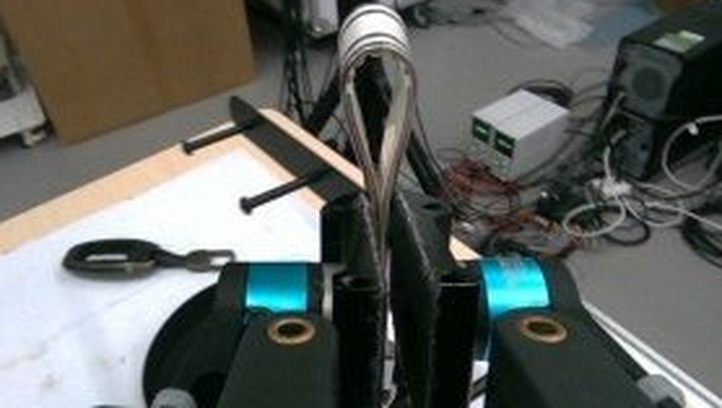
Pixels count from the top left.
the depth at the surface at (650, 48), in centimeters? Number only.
135.9
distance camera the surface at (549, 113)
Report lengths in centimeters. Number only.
154.2
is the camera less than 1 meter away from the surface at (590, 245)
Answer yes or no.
no
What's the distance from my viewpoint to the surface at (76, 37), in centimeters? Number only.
166.3
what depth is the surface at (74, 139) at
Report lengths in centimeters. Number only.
182.1
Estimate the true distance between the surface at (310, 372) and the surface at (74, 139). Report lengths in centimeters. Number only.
201.3
